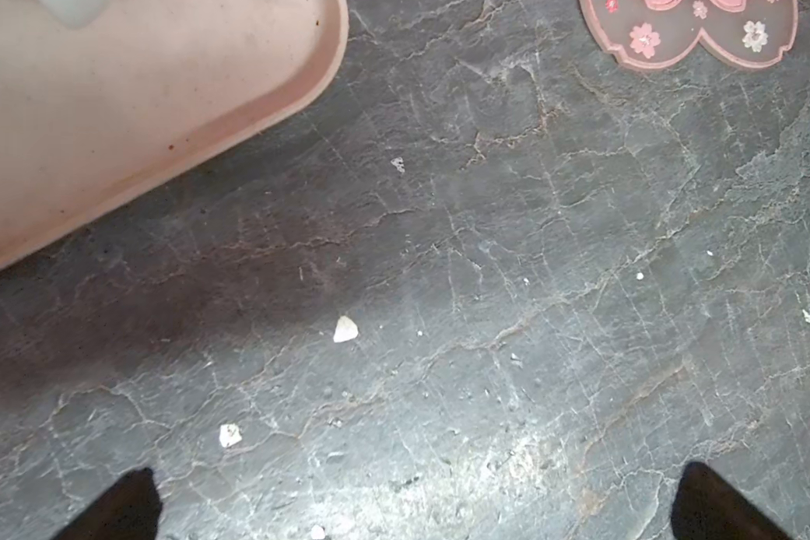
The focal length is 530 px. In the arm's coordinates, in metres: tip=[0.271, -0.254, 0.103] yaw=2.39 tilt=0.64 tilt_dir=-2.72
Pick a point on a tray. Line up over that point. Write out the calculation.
Tray: at (81, 120)
Going straight down, the gripper lands at: (337, 384)
Gap right in the image ≈ -0.082 m
Gap up in the image ≈ 0.082 m
Image right, in the arm's axes = (cos(yaw), sin(yaw)) = (cos(2.39), sin(2.39)) = (-0.731, 0.683)
Image up, in the arm's axes = (-sin(yaw), cos(yaw)) = (-0.683, -0.731)
Move = gap right · image right + gap up · image up = -0.082 · (-0.731, 0.683) + 0.082 · (-0.683, -0.731) = (0.004, -0.116) m
New position = tip + move = (0.271, -0.254) + (0.004, -0.116) = (0.275, -0.370) m
Length of the move = √(0.004² + (-0.116)²) = 0.116 m
Lined up to begin with (within 0.02 m)? 0.116 ≥ 0.02, so no
